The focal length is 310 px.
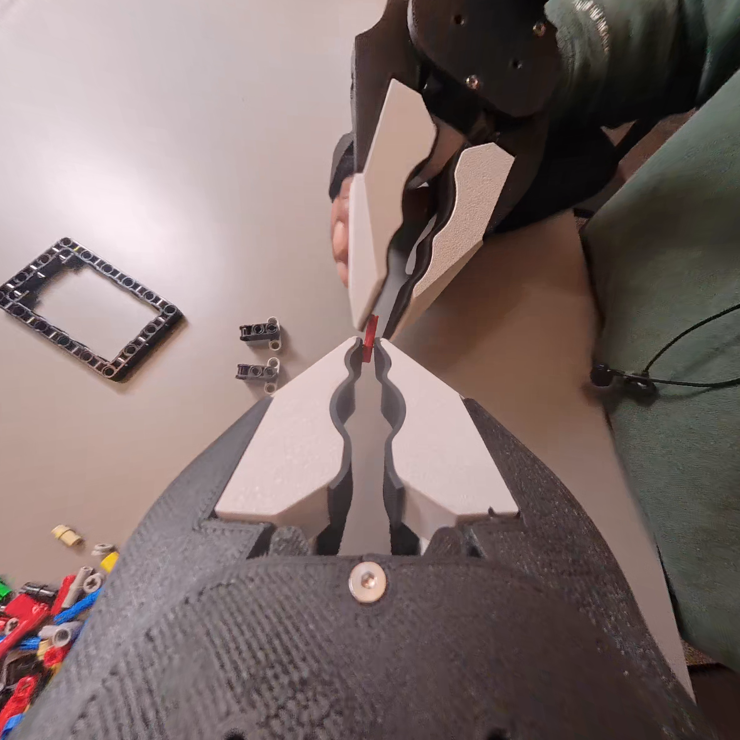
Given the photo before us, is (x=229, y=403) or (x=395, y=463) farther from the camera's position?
(x=229, y=403)

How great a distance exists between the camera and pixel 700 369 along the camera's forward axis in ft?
0.55

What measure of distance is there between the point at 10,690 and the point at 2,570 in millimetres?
50

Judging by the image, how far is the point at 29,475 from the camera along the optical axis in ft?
0.54

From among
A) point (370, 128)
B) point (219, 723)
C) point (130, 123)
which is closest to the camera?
point (219, 723)

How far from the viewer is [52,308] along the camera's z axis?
0.624 feet

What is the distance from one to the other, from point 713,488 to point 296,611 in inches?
8.77

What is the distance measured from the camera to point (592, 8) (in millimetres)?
205

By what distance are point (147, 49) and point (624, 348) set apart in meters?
0.44

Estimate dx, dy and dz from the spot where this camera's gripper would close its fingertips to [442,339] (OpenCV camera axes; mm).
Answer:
(51, -7, 67)

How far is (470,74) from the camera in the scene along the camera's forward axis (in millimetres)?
131

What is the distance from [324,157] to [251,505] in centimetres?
27.6

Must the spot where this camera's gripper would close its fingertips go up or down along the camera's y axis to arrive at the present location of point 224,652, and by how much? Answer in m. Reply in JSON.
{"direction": "down", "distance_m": 0.053}

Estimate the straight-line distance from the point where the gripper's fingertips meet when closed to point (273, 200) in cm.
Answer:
15.8

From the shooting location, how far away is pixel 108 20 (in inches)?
10.35

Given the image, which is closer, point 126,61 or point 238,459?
point 238,459

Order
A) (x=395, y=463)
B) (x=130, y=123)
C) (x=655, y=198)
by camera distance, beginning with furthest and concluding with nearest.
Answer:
(x=130, y=123) → (x=655, y=198) → (x=395, y=463)

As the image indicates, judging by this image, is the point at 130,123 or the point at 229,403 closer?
the point at 229,403

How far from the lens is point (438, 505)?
0.216ft

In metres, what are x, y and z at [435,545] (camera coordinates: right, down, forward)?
(0.012, 0.033, 0.058)

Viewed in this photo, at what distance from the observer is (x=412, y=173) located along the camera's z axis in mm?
137

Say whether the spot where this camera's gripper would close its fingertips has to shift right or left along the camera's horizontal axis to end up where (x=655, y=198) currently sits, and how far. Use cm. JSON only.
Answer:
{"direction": "right", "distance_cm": 19.0}

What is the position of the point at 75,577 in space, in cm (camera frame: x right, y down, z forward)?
(-14.4, 10.1, 15.2)

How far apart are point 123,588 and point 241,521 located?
0.02 meters

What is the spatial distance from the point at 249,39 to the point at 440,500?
408 mm

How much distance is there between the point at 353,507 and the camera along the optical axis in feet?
0.59

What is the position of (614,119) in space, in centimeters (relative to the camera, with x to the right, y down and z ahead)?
(20.3, -20.8, 25.8)
